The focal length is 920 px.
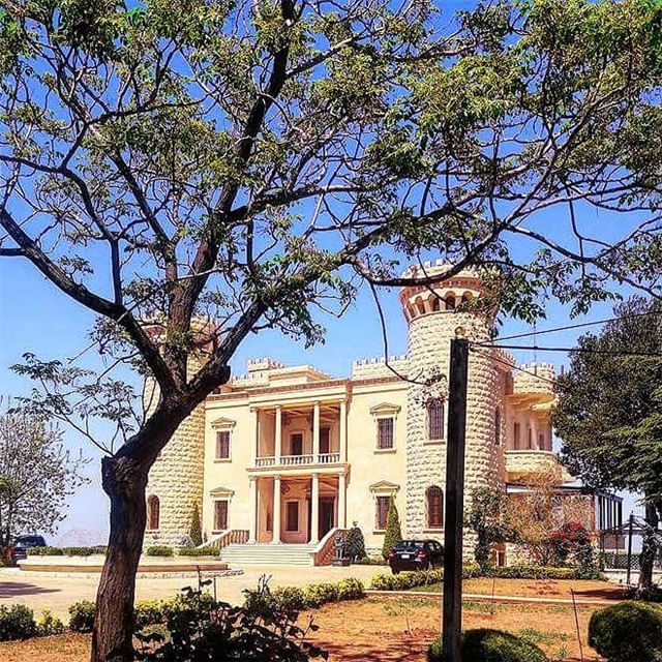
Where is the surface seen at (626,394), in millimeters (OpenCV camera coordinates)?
(7790, 1678, 24312)

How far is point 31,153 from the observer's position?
10852 mm

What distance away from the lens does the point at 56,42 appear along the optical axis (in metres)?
8.85

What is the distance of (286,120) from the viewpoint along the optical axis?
10.8m

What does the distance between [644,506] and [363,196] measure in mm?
13833

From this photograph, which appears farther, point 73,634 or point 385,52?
point 73,634

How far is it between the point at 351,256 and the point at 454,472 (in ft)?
9.88

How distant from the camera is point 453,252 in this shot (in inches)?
428

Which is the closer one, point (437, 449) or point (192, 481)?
point (437, 449)

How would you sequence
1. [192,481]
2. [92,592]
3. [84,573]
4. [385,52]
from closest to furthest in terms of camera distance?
[385,52] < [92,592] < [84,573] < [192,481]

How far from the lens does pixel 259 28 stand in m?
9.57

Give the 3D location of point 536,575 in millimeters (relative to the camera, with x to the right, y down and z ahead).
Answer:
(6307, 7515, 28312)

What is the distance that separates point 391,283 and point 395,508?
26.9 meters

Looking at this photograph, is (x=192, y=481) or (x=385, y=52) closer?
(x=385, y=52)

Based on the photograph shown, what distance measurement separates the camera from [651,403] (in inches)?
936

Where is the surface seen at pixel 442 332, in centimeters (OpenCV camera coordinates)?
(412, 6, 3419)

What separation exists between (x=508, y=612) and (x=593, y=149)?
10399mm

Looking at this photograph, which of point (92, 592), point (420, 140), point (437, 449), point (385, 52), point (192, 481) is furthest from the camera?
point (192, 481)

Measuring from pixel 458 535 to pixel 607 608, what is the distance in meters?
4.43

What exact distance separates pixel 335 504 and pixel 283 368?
7.06 meters

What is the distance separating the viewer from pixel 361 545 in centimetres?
3641

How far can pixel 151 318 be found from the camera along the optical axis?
10938mm

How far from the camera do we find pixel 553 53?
8.95 metres
